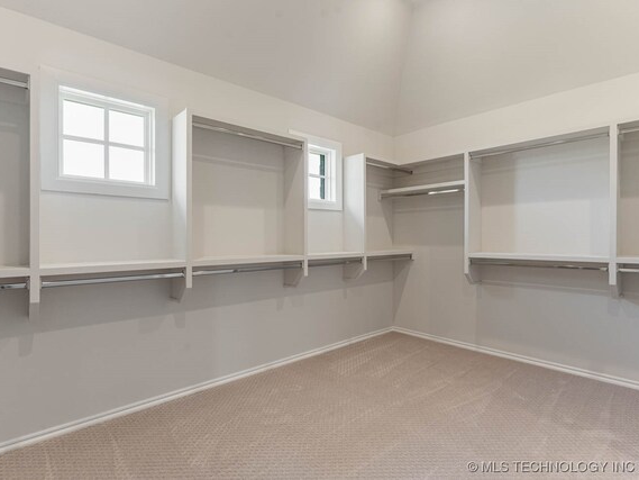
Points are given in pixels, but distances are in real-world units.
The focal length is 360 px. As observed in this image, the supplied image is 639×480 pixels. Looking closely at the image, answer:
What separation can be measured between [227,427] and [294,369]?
1.02 m

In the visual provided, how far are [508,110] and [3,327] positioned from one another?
4.15 metres

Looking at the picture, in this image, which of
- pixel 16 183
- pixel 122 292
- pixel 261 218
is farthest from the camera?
pixel 261 218

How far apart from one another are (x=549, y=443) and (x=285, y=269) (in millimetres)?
2137

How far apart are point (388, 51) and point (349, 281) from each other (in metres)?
2.29

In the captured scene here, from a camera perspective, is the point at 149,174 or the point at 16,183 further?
the point at 149,174

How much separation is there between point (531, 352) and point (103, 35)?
13.5 ft

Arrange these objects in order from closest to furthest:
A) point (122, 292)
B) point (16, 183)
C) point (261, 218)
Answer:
point (16, 183), point (122, 292), point (261, 218)

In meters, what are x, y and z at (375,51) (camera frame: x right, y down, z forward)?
(0.52, -1.76, 3.33)

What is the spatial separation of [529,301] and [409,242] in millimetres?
1340

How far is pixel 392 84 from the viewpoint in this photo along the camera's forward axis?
377 centimetres

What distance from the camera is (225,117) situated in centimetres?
270

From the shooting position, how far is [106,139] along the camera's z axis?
2249mm

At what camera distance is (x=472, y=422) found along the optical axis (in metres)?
2.20

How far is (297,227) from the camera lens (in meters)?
3.00

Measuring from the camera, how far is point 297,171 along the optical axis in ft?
9.93

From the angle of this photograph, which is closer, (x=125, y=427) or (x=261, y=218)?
(x=125, y=427)

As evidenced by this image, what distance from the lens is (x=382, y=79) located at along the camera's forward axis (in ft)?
11.9

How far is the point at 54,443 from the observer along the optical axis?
195 cm

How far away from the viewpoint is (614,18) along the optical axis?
2.59 meters

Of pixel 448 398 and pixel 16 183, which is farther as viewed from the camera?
pixel 448 398

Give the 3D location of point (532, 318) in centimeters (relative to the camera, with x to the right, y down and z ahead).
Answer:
(193, 71, 328)

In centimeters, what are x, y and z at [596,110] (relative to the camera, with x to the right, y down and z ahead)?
(223, -104, 292)
